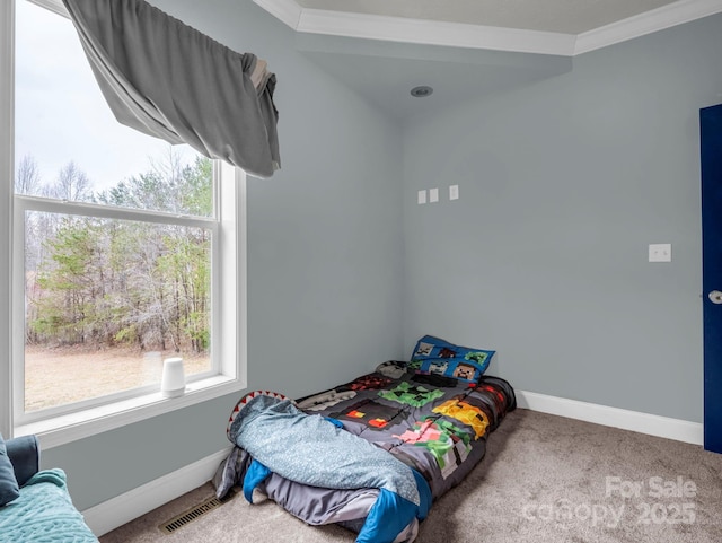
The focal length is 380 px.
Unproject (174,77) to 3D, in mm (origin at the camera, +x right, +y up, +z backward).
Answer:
(-797, 829, -1626)

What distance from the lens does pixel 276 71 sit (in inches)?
90.4

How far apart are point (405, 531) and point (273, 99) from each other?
226 cm

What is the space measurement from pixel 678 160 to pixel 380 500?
258 centimetres

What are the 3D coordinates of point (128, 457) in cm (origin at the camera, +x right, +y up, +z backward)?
(-98, -79, -161)

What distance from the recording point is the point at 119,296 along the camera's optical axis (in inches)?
67.2

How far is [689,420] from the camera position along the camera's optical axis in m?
2.29

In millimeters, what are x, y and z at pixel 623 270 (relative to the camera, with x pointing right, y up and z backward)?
(1726, 7, -2506)

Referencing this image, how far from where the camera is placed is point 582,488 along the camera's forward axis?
5.94 feet

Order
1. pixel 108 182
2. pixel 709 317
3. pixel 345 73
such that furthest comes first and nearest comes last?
1. pixel 345 73
2. pixel 709 317
3. pixel 108 182

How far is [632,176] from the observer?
2469 millimetres

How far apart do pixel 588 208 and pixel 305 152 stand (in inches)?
77.2

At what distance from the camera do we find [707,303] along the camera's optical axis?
7.18ft

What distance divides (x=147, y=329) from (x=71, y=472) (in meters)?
0.61

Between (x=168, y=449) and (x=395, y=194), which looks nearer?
(x=168, y=449)

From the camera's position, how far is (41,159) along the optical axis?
147 centimetres

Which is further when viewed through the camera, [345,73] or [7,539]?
[345,73]

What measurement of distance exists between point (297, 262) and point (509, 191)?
172cm

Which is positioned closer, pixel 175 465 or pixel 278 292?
pixel 175 465

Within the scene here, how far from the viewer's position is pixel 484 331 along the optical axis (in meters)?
3.04

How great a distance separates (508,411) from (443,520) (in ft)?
4.61

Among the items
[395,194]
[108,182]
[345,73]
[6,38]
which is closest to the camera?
[6,38]

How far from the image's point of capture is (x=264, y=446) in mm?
1762
